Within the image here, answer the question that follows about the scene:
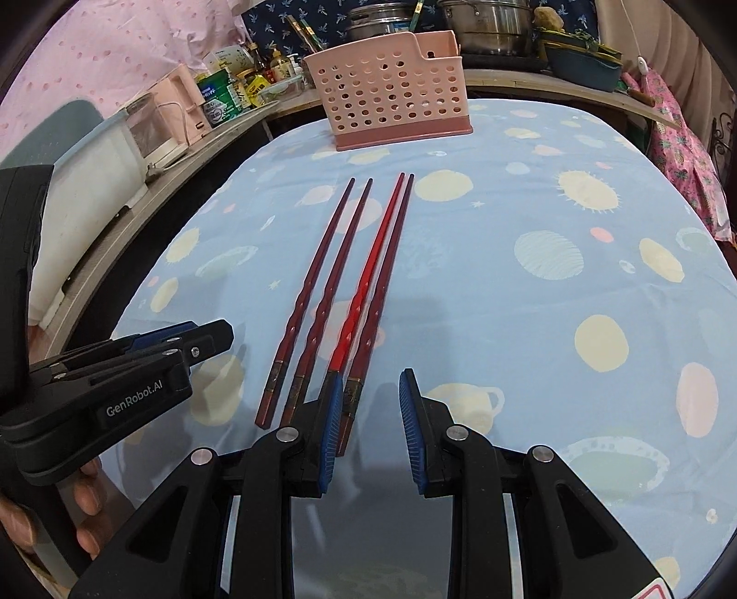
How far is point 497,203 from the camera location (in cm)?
19.8

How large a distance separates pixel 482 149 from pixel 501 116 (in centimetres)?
14.9

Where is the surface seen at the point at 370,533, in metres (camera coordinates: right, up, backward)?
(0.000, -0.096, -0.095)

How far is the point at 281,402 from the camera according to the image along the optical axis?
5.71 inches

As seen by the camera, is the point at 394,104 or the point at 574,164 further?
the point at 394,104

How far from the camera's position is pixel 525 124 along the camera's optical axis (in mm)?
291

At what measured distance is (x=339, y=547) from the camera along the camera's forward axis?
0.307ft

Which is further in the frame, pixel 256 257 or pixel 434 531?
pixel 256 257

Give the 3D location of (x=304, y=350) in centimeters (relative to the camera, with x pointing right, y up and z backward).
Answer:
(-3.8, -2.4, -16.2)

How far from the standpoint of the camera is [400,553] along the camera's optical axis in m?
0.087

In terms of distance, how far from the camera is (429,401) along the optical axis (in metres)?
0.096

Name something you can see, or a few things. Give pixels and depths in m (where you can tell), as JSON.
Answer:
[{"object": "basket", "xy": [392, 106], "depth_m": 0.282}, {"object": "pink garment", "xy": [686, 156]}]

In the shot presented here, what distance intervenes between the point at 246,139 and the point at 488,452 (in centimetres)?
73.9

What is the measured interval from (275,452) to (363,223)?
0.616ft

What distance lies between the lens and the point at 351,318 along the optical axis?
0.166 meters

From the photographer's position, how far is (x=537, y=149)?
24.0 centimetres

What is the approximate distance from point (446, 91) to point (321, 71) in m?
0.154

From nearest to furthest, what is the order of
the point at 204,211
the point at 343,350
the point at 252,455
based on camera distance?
the point at 252,455 → the point at 343,350 → the point at 204,211
